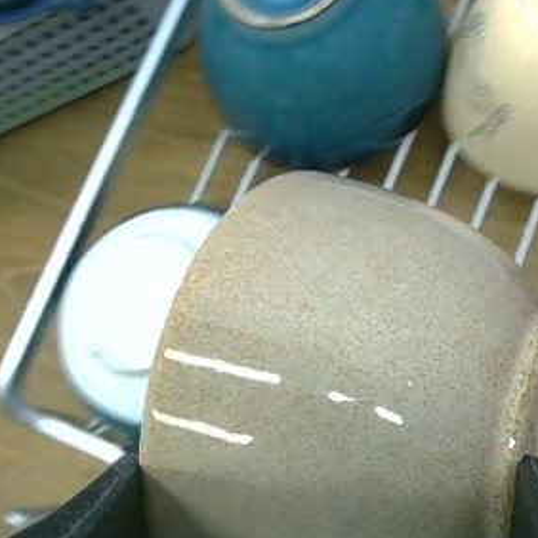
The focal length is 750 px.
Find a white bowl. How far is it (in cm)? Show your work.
Location: (123, 287)
Edges: (85, 402), (160, 208)
Apparent size = √((160 - 85)² + (402 - 208)²) = 208 px
Real size ≈ 8.7 cm
Distance = focal length · real size / apparent size = 750 · 8.7 / 208 = 31.4 cm
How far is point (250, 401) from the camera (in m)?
0.132
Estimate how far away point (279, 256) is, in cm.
14.0
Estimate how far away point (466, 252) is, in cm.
14.8
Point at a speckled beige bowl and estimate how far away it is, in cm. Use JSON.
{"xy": [359, 372], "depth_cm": 13.1}
